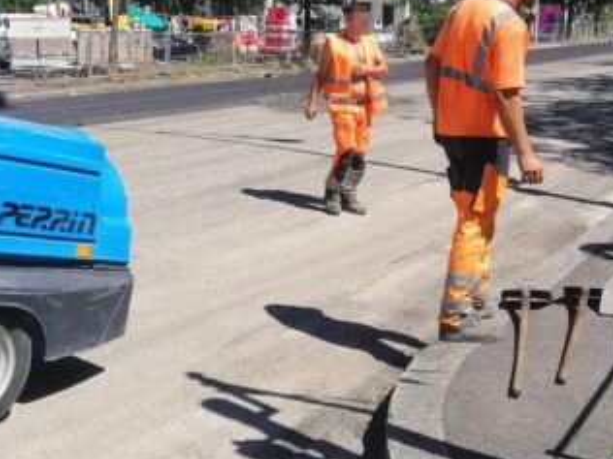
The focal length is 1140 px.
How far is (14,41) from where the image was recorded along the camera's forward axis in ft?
107

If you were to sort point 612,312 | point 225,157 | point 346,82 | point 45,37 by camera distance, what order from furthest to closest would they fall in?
point 45,37 → point 225,157 → point 346,82 → point 612,312

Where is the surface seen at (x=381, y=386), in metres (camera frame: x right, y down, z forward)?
(0.36, 0.76, 5.61)

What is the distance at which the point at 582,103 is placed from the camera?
852 inches

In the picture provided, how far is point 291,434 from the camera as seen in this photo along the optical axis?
4.92 meters

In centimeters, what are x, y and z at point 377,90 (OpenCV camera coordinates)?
(60, -120, 978)

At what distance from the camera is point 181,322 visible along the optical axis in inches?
253

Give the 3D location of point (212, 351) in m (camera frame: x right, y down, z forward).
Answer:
(-0.49, 0.63, 5.93)

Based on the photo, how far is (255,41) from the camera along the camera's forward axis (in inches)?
1338

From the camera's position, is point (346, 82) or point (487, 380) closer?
point (487, 380)

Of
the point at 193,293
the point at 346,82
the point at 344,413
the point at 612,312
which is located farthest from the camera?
the point at 346,82

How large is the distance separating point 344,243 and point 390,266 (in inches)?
30.8

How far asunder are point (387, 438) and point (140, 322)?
86.5 inches

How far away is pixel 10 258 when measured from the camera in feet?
15.0

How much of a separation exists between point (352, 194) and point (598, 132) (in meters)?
8.17

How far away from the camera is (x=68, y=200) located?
476 cm

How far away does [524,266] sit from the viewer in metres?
8.15

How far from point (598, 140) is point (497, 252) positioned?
26.3 feet

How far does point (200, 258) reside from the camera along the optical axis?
8.00 meters

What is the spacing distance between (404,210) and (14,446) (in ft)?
19.8

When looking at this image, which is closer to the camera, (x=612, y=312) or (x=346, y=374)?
(x=612, y=312)

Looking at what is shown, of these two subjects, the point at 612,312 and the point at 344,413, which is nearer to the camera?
the point at 612,312

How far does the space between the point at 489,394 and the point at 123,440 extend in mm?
1623
